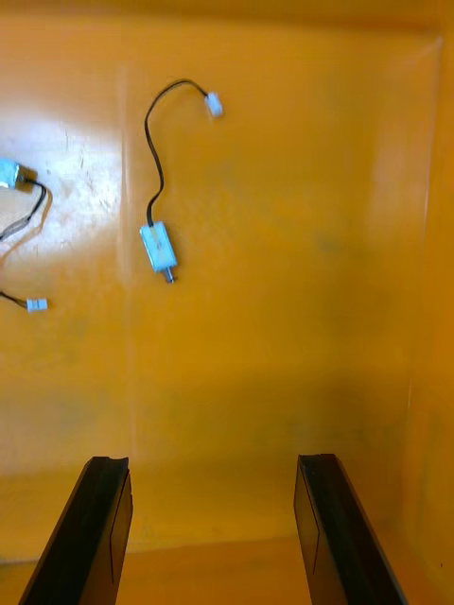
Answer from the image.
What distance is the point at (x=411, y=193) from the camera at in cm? 18.6cm
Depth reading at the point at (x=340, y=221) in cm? 18.4cm
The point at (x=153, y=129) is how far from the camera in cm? 16.8cm
